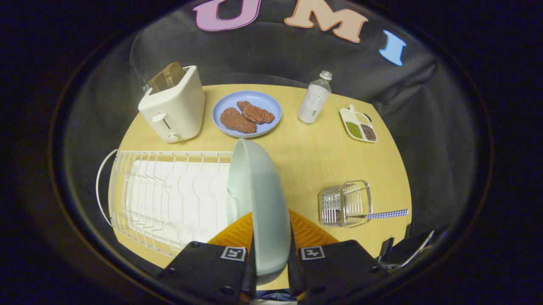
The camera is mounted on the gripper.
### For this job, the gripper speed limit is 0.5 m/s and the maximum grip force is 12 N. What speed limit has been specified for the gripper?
The specified gripper speed limit is 0.5 m/s.

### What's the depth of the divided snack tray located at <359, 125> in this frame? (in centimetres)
42.9 cm.

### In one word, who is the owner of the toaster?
Unknown

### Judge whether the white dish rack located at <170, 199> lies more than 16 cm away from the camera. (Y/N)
Y.

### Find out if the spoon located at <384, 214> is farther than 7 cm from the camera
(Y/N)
Y.

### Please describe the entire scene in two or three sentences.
A gripper with orange fingers holds a pale green plate above a light wood-coloured table. On the table are a white wire rack, a cream toaster, a blue plate with brown pieces of food, a bottle, a divided dish and a clear container. Large coloured letters are visible against the dark background.

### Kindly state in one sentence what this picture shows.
The picture shows a gripper holding a pale green plate over a table set with a toaster, a wire rack, a plate of food and other kitchen items.

